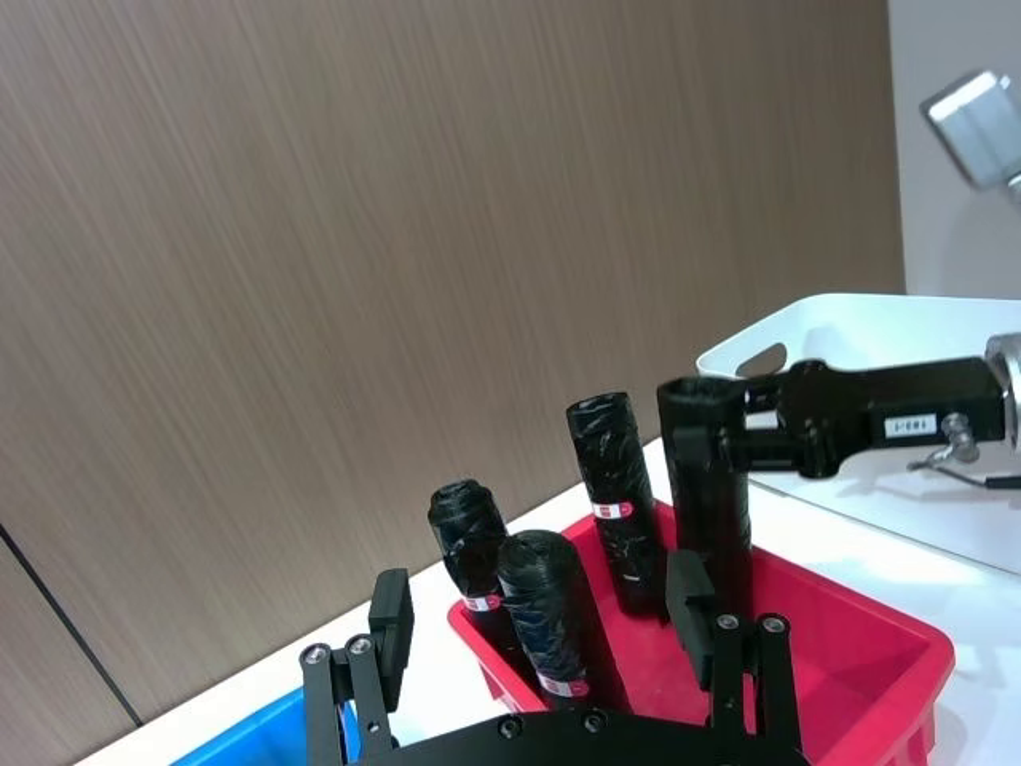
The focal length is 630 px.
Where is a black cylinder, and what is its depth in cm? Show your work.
Position in the image: (547, 594)
Edges: (520, 641), (596, 614)
Size in the image = √((596 - 520)² + (641 - 614)²) = 81 px
True size ≈ 4.0 cm
Distance = focal length × true size / size in the image = 630 × 4.0 / 81 = 31.1 cm
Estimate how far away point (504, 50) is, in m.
0.552
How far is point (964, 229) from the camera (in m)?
0.771
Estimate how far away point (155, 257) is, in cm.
46.4
